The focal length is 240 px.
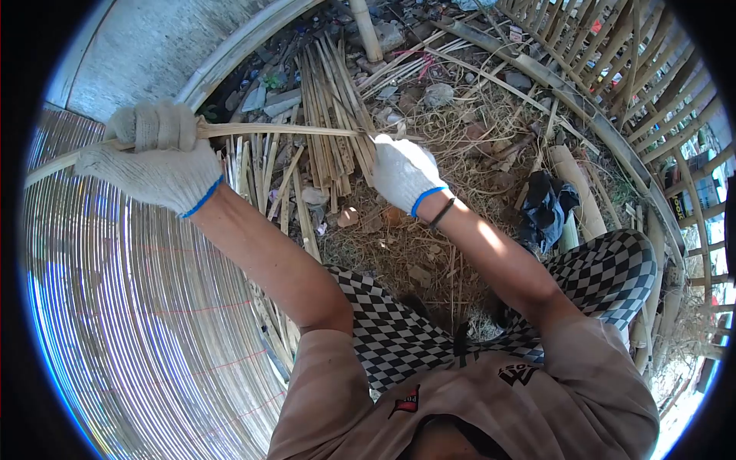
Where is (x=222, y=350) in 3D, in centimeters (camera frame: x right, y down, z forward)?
(-48.2, 36.8, 50.9)

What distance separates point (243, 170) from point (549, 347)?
1.008 m

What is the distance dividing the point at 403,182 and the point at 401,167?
23mm

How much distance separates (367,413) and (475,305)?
0.505 meters

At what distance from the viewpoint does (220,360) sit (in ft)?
1.589

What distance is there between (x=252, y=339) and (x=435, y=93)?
103.7 cm

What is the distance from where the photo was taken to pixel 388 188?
323 mm

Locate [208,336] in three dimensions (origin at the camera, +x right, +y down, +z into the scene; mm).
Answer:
(-511, 318, 489)

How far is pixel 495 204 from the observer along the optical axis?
2.131ft

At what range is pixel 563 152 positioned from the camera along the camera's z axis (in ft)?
1.761

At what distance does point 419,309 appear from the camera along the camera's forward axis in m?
0.683

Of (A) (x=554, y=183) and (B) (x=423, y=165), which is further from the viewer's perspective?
(A) (x=554, y=183)

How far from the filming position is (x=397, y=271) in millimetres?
713

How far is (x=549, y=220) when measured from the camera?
496 millimetres

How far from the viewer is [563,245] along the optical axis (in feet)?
1.766

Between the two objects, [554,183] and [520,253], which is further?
[554,183]

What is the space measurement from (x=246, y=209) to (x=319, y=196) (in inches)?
22.52

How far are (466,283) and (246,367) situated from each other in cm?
74.3

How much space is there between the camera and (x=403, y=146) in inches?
12.79

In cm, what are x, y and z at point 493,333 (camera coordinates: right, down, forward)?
(34.0, 32.6, 61.6)
